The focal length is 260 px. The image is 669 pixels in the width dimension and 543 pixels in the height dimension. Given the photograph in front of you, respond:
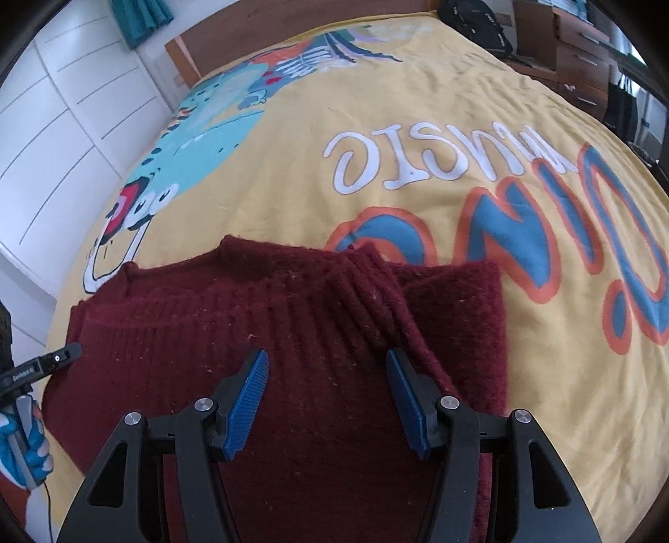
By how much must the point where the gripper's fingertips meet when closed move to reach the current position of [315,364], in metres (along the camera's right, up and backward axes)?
(-0.008, -0.004, 0.000)

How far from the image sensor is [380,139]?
0.837 feet

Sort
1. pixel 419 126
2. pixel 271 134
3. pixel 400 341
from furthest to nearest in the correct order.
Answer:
pixel 271 134
pixel 419 126
pixel 400 341

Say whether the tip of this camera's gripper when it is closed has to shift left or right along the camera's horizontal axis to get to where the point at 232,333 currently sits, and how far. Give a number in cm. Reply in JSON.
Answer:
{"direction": "left", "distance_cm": 6.2}

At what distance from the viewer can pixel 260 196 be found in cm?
25.5

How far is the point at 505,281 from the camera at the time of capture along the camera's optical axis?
13.5 centimetres

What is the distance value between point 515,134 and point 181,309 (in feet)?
1.302

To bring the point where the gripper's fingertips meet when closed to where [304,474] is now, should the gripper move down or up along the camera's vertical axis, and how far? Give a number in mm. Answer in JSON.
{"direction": "down", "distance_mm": 55}

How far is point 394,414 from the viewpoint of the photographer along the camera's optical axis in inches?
4.16

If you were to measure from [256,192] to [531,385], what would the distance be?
11.58 inches

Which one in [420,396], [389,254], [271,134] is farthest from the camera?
[271,134]

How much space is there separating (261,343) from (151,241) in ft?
0.887

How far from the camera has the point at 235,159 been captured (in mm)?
334

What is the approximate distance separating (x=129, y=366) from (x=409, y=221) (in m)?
0.251

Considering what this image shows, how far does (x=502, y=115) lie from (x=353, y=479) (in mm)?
421

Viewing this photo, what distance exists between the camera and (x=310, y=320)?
14.2cm

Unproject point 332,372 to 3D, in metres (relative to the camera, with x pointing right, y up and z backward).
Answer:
(0.002, -0.044, -0.124)

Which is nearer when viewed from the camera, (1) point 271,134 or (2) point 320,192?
(2) point 320,192

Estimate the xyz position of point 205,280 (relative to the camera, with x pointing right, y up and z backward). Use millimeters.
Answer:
(-104, 4, -199)

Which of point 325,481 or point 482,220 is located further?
point 482,220

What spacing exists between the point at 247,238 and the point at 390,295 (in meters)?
0.148

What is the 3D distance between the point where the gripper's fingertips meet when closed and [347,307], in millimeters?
27

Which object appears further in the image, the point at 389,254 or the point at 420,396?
the point at 389,254

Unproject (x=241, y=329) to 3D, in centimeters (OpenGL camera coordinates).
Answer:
(-5.4, -2.8, -15.3)

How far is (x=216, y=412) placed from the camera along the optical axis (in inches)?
2.75

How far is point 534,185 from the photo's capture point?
166mm

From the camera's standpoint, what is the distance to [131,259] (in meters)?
0.295
